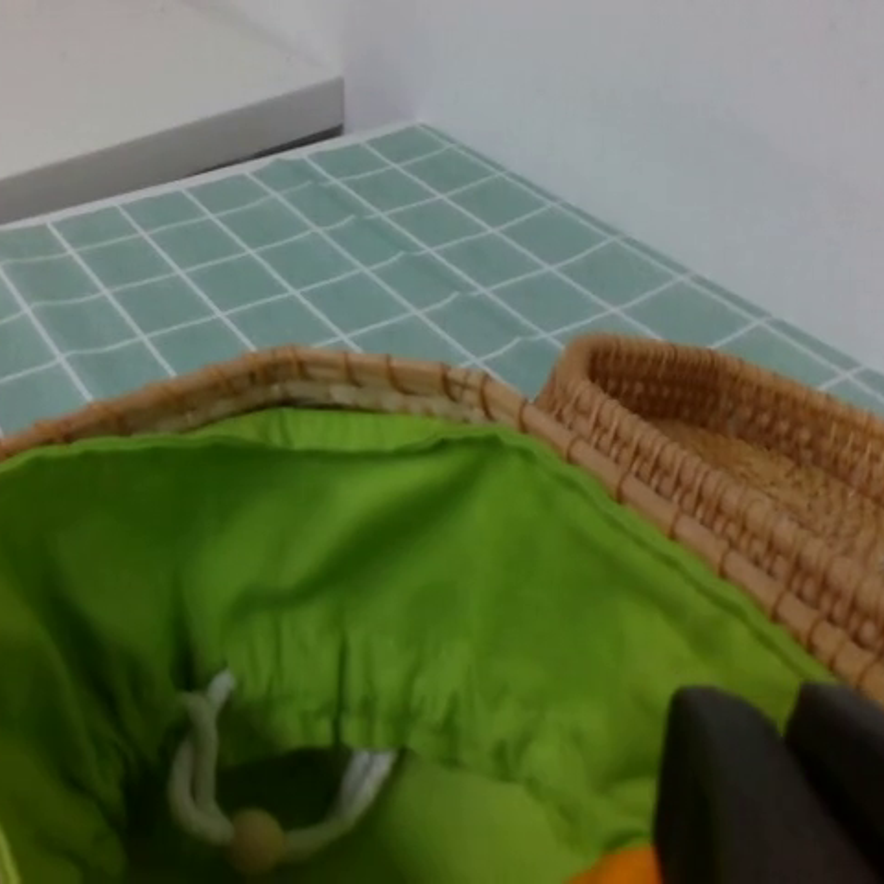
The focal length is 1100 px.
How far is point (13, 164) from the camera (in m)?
0.583
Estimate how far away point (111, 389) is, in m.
0.424
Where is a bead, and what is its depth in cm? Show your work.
Location: (255, 838)
Edges: (232, 843), (286, 843)
Span in pixels = 286 - 232 = 54 px
True span ≈ 1.3 cm
Distance = focal length × true span / span in pixels = 1100 × 1.3 / 54 = 26.5 cm
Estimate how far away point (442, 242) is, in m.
0.509
